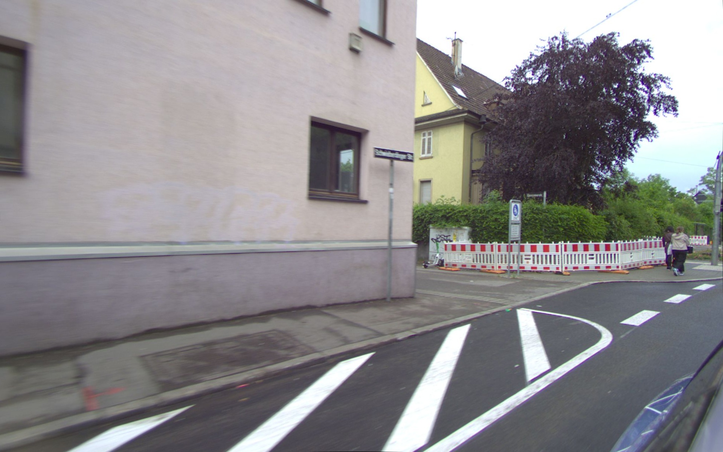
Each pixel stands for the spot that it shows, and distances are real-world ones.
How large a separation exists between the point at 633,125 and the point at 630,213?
448 cm

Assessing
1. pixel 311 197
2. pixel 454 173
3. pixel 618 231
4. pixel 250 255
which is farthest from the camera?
pixel 454 173

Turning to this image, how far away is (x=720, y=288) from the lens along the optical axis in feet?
31.8

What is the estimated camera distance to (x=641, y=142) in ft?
64.2

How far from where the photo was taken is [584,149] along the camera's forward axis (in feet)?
57.9

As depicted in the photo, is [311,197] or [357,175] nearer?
[311,197]

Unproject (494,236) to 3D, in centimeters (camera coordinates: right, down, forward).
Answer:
(585, 60, 1588)

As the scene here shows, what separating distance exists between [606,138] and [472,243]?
929 centimetres

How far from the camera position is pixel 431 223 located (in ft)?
57.8

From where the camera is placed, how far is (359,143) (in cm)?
750

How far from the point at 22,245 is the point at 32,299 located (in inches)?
22.1

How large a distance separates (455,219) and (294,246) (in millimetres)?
12114

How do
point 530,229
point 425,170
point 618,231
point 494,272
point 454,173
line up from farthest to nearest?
point 425,170, point 454,173, point 618,231, point 530,229, point 494,272

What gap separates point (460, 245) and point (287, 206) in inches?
390

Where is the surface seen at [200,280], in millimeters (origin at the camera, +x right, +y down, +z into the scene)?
(-2134, 771, 5104)

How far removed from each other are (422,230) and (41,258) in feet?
51.6

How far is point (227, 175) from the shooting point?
5.52m

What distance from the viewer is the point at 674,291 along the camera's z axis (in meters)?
9.05

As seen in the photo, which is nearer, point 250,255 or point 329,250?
point 250,255

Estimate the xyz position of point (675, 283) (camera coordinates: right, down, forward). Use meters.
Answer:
(9.11, 1.70, 10.69)

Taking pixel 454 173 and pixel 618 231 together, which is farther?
pixel 454 173

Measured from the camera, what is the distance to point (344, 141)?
382 inches

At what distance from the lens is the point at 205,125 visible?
17.2ft
